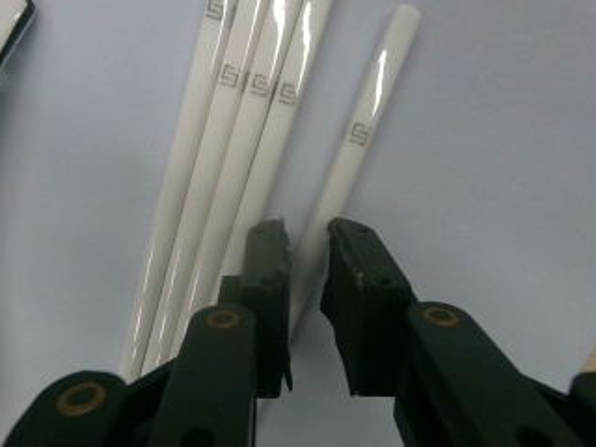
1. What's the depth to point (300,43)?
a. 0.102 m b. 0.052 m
a
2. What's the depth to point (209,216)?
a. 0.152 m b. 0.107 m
b
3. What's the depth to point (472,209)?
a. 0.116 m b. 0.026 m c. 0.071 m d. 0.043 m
a
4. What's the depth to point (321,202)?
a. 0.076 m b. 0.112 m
b
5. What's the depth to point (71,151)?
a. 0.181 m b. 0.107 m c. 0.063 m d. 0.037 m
b
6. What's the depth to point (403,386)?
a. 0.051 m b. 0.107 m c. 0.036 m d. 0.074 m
d
